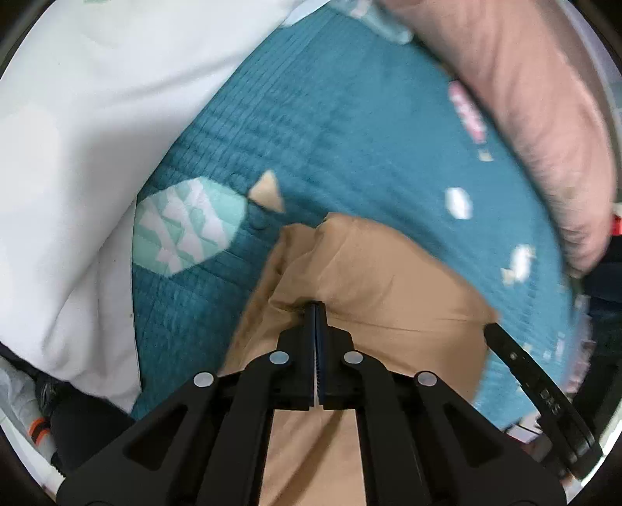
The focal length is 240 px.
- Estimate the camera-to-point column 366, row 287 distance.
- 13.6 centimeters
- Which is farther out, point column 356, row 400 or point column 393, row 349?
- Point column 393, row 349
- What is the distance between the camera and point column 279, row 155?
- 18.6 centimeters
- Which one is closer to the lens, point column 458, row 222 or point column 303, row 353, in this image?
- Point column 303, row 353
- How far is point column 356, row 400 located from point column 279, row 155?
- 18.1 centimeters
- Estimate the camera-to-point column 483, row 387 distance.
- 29.7 centimeters
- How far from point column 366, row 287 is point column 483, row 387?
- 39.3 centimeters
